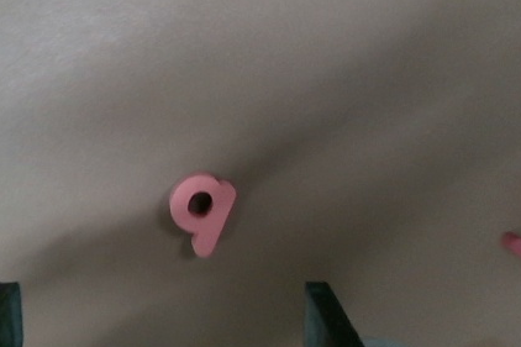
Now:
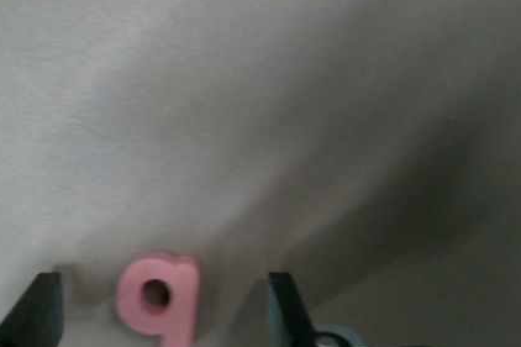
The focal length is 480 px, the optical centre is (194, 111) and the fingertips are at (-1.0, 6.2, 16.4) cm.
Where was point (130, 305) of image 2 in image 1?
[179, 206]
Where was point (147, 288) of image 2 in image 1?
[195, 197]
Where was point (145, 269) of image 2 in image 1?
[198, 183]
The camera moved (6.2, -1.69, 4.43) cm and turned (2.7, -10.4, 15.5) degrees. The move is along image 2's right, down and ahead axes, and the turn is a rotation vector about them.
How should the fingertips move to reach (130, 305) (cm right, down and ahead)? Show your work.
Same point in image 1: (179, 206)
Lens distortion: small
Corrected for the turn = (179, 206) rotated by (-2.7, 10.4, -15.5) degrees = (296, 220)
Shift in x = 296 - 130 = 166 px
Pixels from centre = 296 - 194 = 102 px
Depth = (focal length * move right - pixels from centre * move ahead) / shift = (480 * 6.2 - 102 * 4.43) / 166 = (2976 - 451.86) / 166 = 2524.14 / 166 = 15.2 cm
Right of the camera = (x - centre x) * depth / focal length = (130 - 194) * 15.2 / 480 = -2.0 cm
Down from the camera = (y - centre y) * depth / focal length = (305 - 111) * 15.2 / 480 = 6.1 cm
Offset = (right, down, depth) - fingertips = (-2.0, 6.1, 15.2) - (-1.0, 6.2, 16.4) = (-1.0, -0.1, -1.2) cm
Would closing now pinch that exact spot? yes
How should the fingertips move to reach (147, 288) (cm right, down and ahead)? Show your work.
Same point in image 1: (195, 197)
Lens distortion: small
Corrected for the turn = (195, 197) rotated by (-2.7, 10.4, -15.5) degrees = (310, 207)
Shift in x = 310 - 147 = 163 px
Pixels from centre = 310 - 194 = 116 px
Depth = (focal length * move right - pixels from centre * move ahead) / shift = (480 * 6.2 - 116 * 4.43) / 163 = (2976 - 513.88) / 163 = 2462.12 / 163 = 15.1 cm
Right of the camera = (x - centre x) * depth / focal length = (147 - 194) * 15.1 / 480 = -1.5 cm
Down from the camera = (y - centre y) * depth / focal length = (288 - 111) * 15.1 / 480 = 5.6 cm
Offset = (right, down, depth) - fingertips = (-1.5, 5.6, 15.1) - (-1.0, 6.2, 16.4) = (-0.5, -0.6, -1.3) cm
Would closing now pinch that exact spot? yes
